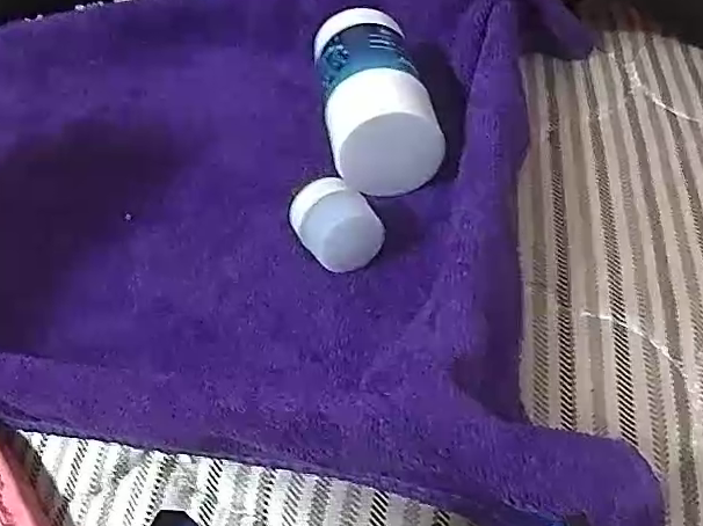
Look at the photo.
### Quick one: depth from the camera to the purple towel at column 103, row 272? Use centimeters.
24.4

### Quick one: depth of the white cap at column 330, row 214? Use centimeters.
20.9

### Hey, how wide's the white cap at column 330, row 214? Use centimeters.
3.0

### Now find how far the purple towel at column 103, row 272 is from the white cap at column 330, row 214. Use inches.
3.6

